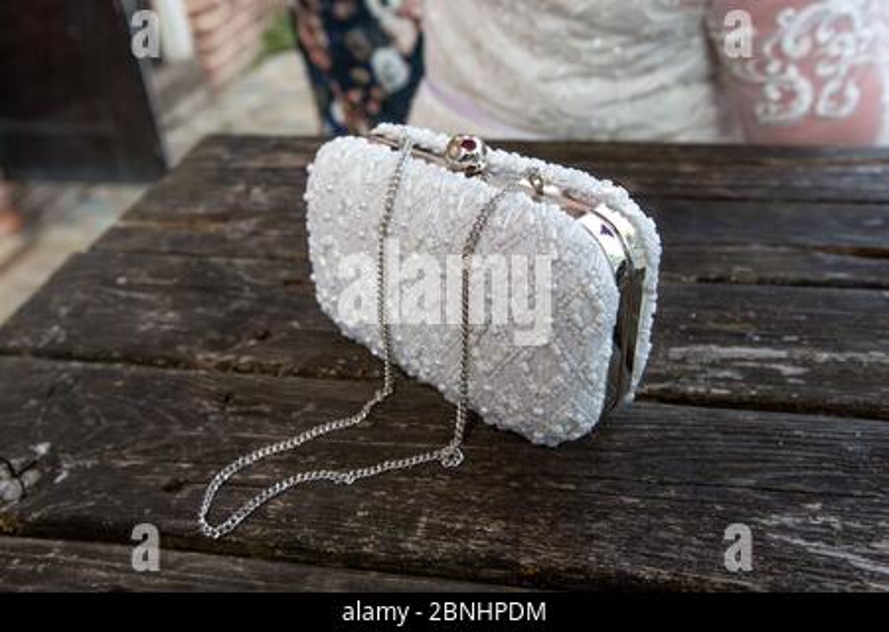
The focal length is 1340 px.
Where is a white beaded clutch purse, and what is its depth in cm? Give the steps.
Position in the image: (473, 287)
Edges: (319, 299), (654, 279)
Size in the image = sqrt((654 - 319)^2 + (299 - 279)^2) = 336 px
Physical size: about 17.5 cm
Distance = focal length * physical size / size in the image = 1340 * 17.5 / 336 = 69.8 cm
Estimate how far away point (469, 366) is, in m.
0.720
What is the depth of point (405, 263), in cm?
72.7
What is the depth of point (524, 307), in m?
0.679
